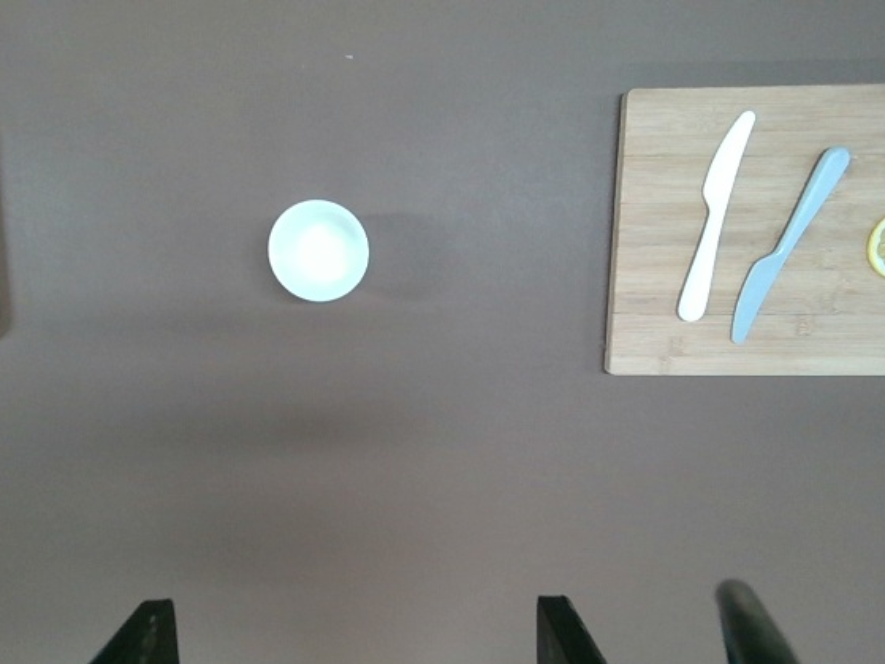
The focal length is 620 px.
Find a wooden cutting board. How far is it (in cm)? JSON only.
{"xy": [827, 320], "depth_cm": 53.0}
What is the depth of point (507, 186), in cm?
52.7
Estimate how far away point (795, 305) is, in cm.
52.7
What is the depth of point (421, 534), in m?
0.599
